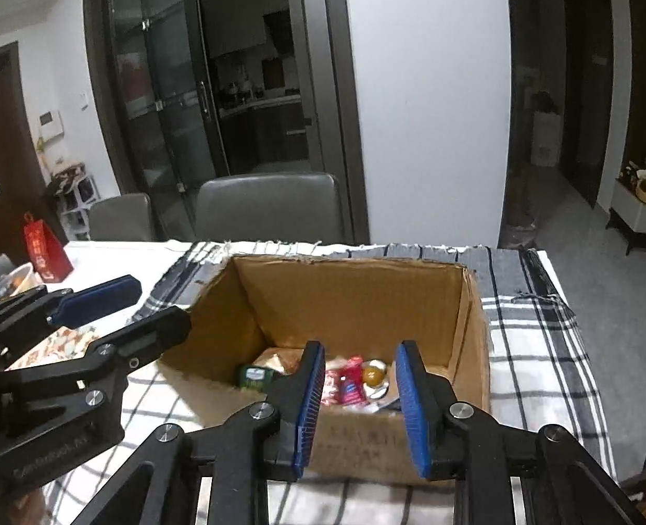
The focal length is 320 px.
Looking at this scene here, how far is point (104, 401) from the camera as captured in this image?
0.265 ft

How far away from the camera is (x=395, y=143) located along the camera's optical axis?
1.194m

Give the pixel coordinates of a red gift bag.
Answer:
(45,250)

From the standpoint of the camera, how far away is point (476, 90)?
3.161 feet

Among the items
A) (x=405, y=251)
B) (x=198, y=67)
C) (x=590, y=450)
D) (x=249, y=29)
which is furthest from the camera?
(x=249, y=29)

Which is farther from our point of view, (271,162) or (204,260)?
(271,162)

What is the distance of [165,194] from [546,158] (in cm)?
341.7

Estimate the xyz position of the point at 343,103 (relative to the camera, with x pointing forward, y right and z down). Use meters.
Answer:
(1.155, 0.069, -0.626)

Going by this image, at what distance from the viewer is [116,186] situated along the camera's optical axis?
1.745 m

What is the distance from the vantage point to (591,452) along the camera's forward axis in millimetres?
194

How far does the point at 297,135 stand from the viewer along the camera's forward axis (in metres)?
3.261

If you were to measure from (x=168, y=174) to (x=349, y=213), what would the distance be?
113.9 cm

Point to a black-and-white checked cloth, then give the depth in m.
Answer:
(521, 337), 0.347 m

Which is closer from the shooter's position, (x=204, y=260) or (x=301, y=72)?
(x=204, y=260)

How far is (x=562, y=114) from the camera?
90.43 inches

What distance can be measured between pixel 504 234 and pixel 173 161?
186.8 centimetres

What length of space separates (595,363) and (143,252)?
1666 mm

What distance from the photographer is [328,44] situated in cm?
109.6

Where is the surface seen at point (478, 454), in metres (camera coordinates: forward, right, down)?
(0.058, 0.035, 0.045)
